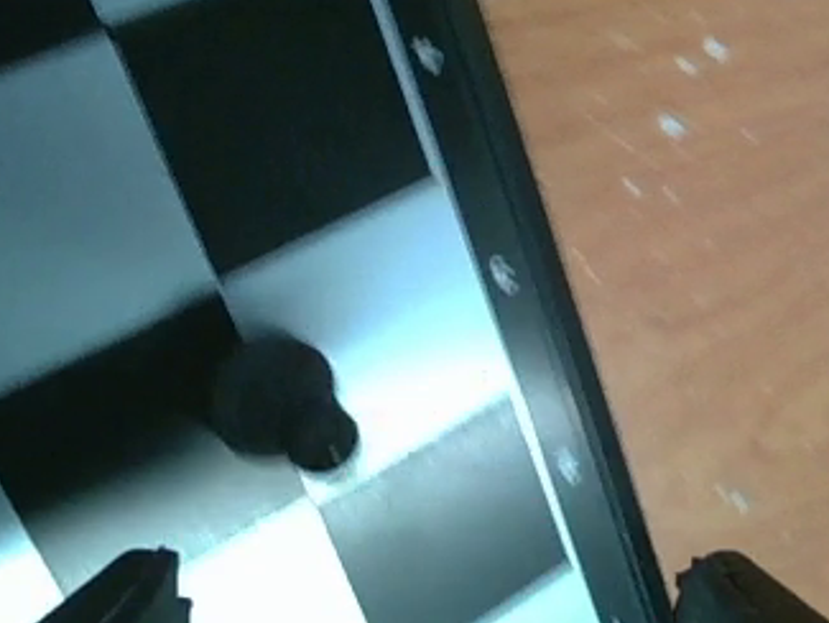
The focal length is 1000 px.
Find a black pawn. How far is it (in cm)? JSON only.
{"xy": [271, 407], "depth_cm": 12.0}
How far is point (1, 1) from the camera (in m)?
0.105
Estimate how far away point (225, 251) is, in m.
0.120
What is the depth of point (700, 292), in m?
0.175
